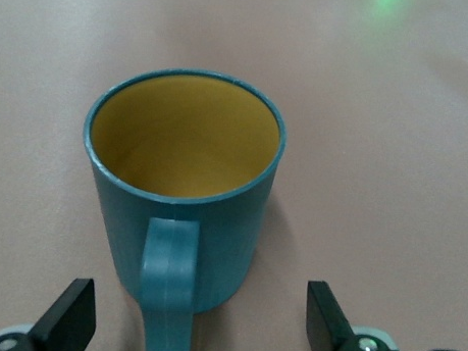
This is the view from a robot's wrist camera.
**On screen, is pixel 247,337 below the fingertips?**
yes

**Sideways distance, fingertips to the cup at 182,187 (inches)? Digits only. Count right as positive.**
-0.6

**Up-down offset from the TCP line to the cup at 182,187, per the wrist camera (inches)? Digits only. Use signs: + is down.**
-1.1

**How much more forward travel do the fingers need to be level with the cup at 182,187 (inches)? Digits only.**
2.8

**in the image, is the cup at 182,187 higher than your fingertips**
yes

